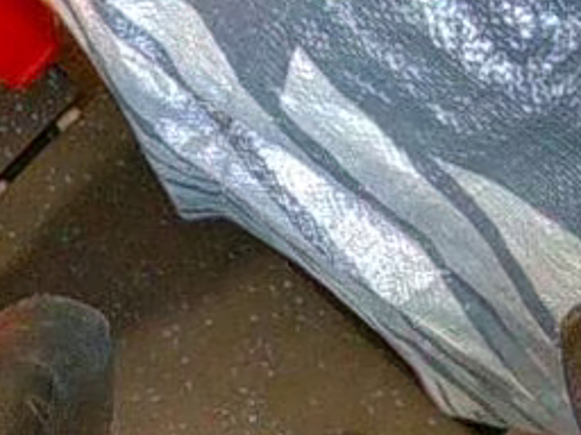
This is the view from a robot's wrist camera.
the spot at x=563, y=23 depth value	179 millimeters
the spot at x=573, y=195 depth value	225 millimeters
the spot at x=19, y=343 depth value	78 millimeters
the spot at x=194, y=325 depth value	633 millimeters
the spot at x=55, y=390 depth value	73 millimeters
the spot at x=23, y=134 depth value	644 millimeters
